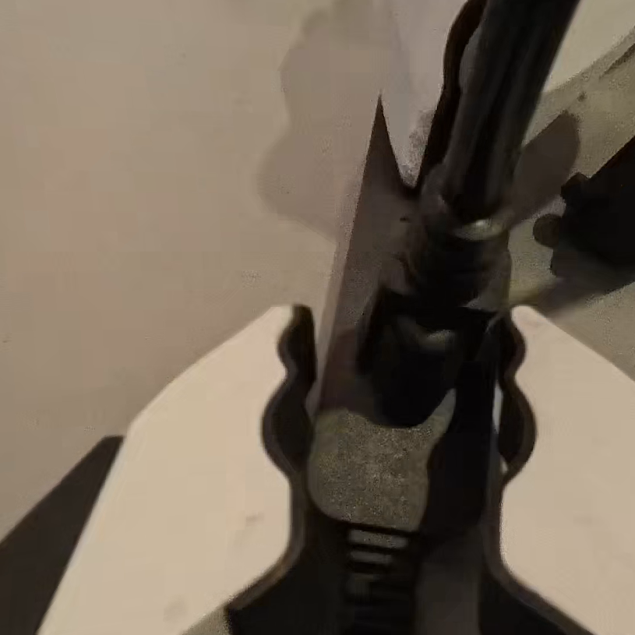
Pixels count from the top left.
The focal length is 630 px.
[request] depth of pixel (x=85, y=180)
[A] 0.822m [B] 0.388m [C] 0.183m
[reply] C
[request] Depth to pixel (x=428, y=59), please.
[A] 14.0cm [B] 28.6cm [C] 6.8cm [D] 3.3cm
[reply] A
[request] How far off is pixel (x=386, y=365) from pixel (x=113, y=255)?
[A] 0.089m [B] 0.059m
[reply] A
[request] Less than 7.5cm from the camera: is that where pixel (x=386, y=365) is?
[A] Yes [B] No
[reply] B
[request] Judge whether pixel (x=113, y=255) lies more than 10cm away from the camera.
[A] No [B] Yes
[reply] B
